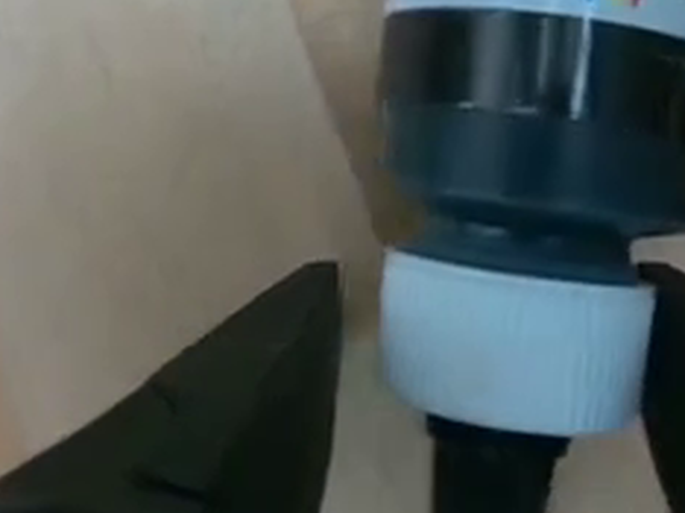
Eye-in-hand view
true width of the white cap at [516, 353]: 14 millimeters
